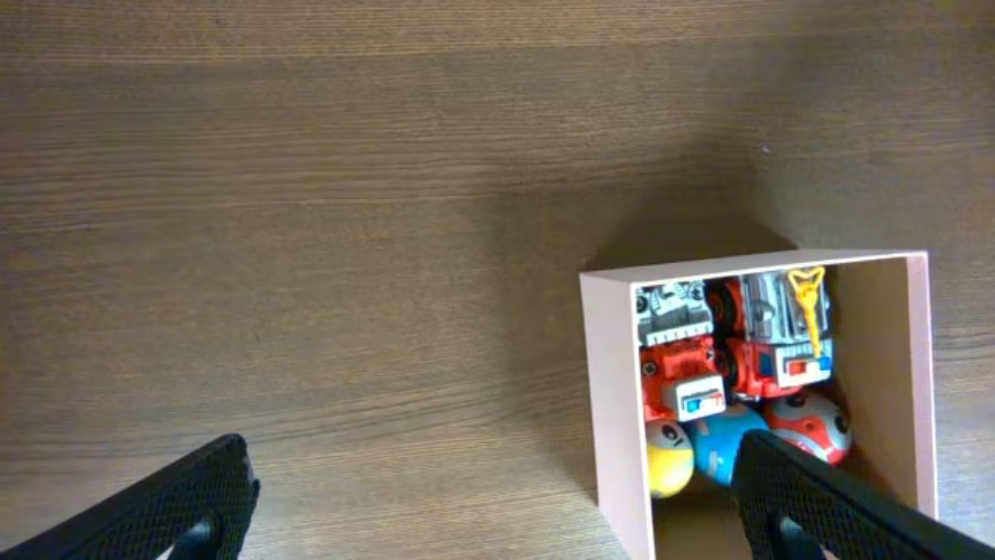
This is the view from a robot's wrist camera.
how far is the toy car at column 681, row 380 away from the gripper tips
[millimeters] Roughly is fine. Just the number.
244
You're trying to reach the yellow ball. Move left or right?
right
I need the approach-axis distance from the fingertips to the yellow ball. [millimeters] Roughly is fine. Just the number.
187
